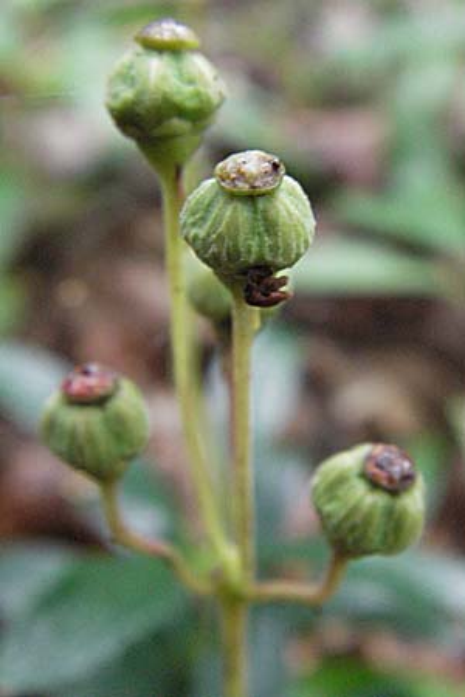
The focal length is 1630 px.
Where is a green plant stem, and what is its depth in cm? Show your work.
Location: (183, 360)
Edges: (165, 171), (220, 555)
Size in pixels = sqrt((220 - 165)^2 + (555 - 171)^2) = 388 px
Physical size: about 2.3 cm
Distance from the camera = focal length * physical size / size in pixels = 1630 * 2.3 / 388 = 9.7 cm
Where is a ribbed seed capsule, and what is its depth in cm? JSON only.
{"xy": [250, 223], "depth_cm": 7.8}
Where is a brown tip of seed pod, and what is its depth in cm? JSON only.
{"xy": [250, 172], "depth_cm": 7.7}
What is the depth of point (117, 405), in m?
0.093
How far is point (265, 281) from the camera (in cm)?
7.9
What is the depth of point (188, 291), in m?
0.097
